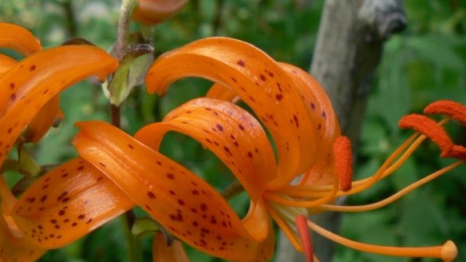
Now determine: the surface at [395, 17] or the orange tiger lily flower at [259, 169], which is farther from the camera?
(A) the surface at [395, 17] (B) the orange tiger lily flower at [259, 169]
A
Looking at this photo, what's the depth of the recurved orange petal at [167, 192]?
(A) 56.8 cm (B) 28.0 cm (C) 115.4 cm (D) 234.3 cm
B
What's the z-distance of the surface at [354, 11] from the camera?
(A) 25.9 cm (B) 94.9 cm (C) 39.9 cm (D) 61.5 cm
C
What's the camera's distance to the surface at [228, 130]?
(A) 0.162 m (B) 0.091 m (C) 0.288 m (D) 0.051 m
C
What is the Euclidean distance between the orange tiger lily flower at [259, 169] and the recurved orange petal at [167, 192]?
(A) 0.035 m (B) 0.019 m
A
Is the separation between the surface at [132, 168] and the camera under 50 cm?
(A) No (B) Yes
B
